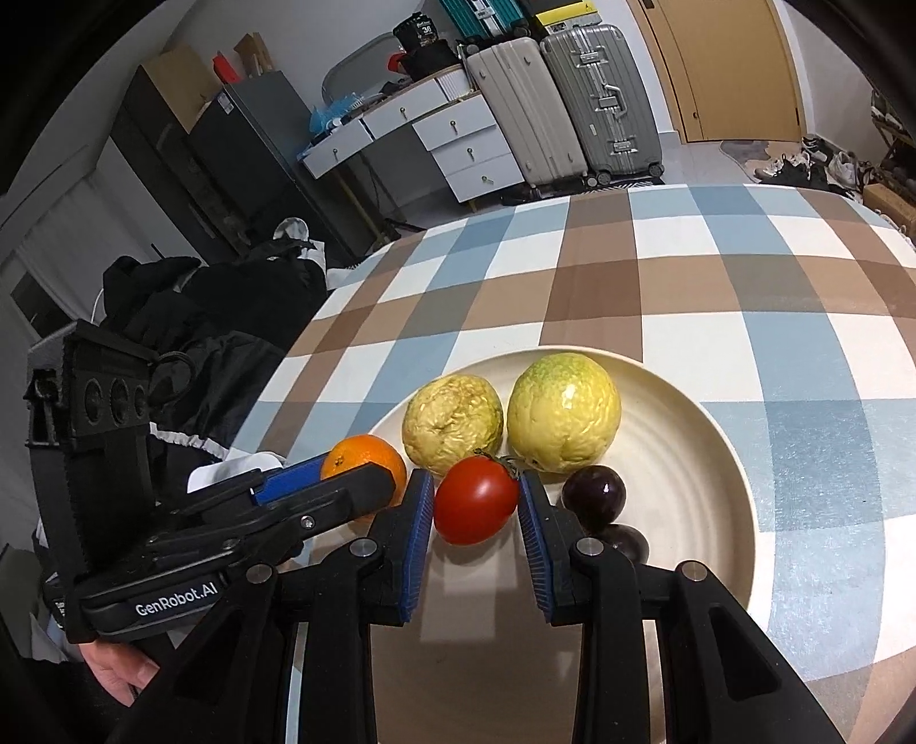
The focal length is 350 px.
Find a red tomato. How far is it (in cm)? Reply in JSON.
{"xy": [475, 497], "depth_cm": 12.4}
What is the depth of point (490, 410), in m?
0.17
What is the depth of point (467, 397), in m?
0.17
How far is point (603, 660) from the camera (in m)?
0.05
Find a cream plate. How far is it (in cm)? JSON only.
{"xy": [478, 670], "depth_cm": 12.5}
